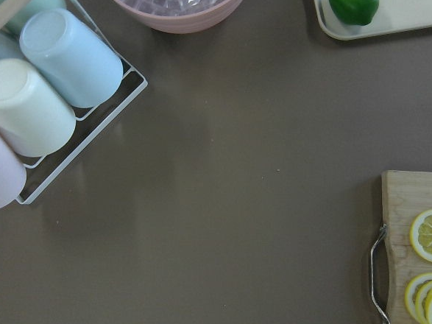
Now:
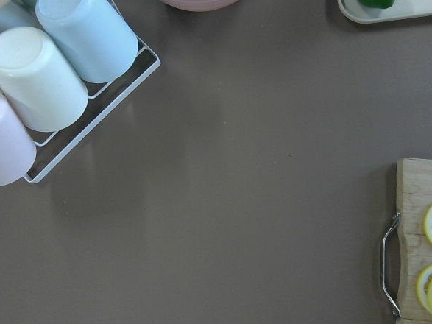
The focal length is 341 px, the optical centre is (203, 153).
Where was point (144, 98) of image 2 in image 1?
[132, 118]
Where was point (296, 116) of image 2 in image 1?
[282, 132]
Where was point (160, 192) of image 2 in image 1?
[150, 211]
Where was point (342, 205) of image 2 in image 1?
[329, 218]
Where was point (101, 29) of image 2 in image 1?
[85, 58]
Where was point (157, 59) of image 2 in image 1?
[143, 80]
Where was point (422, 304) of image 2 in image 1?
[411, 314]
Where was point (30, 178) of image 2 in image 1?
[22, 200]
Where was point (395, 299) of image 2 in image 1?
[385, 310]
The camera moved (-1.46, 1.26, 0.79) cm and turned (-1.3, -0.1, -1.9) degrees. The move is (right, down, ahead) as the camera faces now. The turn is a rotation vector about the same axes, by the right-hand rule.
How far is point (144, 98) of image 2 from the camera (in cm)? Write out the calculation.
Same point in image 1: (132, 118)
Lens distortion: small
Corrected for the turn = (132, 118) rotated by (1.3, 0.1, 1.9) degrees = (134, 108)
Parallax in x = 134 - 144 = -10 px
Pixels from centre = 134 - 203 = -69 px
Depth = (focal length * move right - pixels from centre * move ahead) / parallax = (341 * (-1.46) - (-69) * 0.79) / (-10) = (-497.86 - (-54.51)) / (-10) = -443.35 / (-10) = 44.3 cm
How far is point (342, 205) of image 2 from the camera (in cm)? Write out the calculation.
Same point in image 1: (329, 218)
Lens distortion: small
Corrected for the turn = (329, 218) rotated by (1.3, 0.1, 1.9) degrees = (327, 214)
Parallax in x = 327 - 342 = -15 px
Pixels from centre = 327 - 203 = 124 px
Depth = (focal length * move right - pixels from centre * move ahead) / parallax = (341 * (-1.46) - 124 * 0.79) / (-15) = (-497.86 - 97.96) / (-15) = -595.82 / (-15) = 39.7 cm
